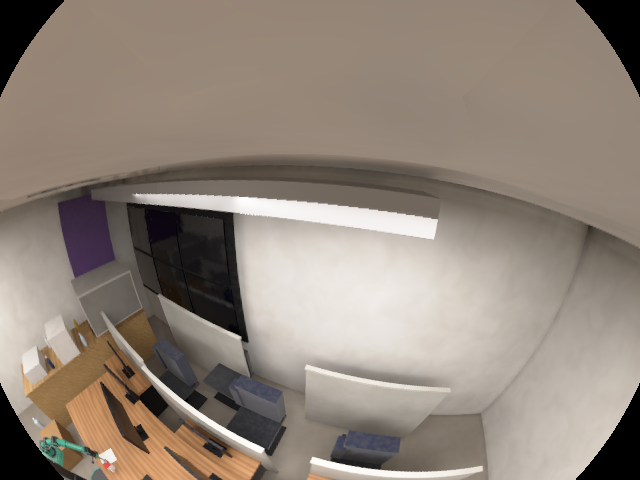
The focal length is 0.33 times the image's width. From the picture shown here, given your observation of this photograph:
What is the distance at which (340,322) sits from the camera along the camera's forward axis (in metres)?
1.943

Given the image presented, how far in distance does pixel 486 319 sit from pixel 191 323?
132.68 inches

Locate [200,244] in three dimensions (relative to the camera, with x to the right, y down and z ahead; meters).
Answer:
(-1.311, 0.049, 2.064)

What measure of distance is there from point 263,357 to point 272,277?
1378 mm

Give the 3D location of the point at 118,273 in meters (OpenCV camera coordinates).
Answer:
(-2.991, 0.497, 2.091)

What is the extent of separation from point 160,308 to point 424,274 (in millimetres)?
4573

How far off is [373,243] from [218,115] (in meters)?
1.619

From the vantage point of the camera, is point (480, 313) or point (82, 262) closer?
point (480, 313)

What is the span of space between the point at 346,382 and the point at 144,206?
346.2cm

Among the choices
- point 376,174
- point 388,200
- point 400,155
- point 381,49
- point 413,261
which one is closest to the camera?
point 381,49

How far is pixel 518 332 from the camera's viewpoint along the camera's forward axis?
1366 mm

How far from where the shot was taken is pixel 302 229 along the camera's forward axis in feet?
5.825

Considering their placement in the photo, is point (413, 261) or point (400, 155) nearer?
point (400, 155)

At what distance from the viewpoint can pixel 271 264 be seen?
1985 millimetres

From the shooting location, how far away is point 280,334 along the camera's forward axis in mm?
2256

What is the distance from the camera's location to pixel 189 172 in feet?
6.581

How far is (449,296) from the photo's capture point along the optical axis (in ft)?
5.044

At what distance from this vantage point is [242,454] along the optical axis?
1.135 m

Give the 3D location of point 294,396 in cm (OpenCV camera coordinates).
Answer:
(-37.1, 227.4, 247.0)

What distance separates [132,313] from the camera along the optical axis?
7.421 feet

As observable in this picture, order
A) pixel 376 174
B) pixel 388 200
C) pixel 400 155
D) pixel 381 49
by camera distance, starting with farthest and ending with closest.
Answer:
pixel 376 174 → pixel 388 200 → pixel 400 155 → pixel 381 49

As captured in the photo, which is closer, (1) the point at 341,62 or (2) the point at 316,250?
(1) the point at 341,62

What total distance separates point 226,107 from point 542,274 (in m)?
2.413
